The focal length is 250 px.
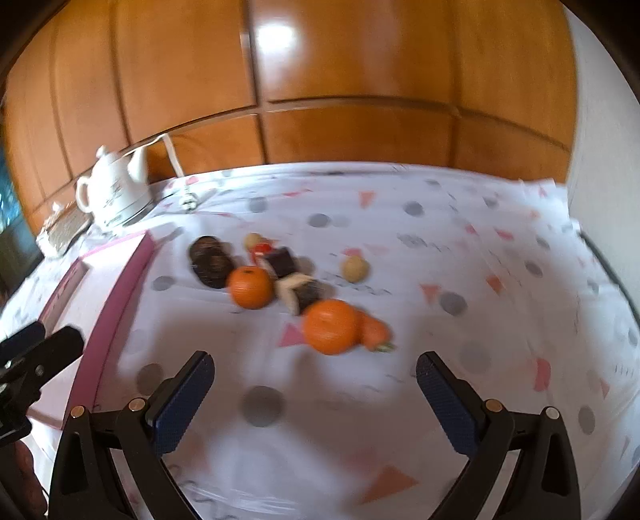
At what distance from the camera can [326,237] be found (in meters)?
0.30

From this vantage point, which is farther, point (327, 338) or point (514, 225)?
point (514, 225)

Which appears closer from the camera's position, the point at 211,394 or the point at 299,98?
the point at 211,394

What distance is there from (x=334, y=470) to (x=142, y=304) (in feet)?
0.82

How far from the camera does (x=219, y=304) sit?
0.740 feet

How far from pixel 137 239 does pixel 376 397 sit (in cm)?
37.7

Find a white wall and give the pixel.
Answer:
(599, 159)

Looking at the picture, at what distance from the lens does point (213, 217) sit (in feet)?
1.12

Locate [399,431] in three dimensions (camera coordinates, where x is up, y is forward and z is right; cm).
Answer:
(-9.8, 13.0, 5.5)

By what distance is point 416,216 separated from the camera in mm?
324

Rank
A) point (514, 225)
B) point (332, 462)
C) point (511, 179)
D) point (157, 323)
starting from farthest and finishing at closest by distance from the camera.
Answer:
1. point (511, 179)
2. point (514, 225)
3. point (157, 323)
4. point (332, 462)

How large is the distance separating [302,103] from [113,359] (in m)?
0.50

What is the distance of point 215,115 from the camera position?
40.6 cm

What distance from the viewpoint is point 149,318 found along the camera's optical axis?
21.3cm

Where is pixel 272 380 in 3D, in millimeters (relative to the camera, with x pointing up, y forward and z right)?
(-73, 167, -30)

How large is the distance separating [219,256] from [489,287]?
0.961 ft

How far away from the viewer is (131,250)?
31.1cm

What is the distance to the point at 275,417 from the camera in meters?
0.14
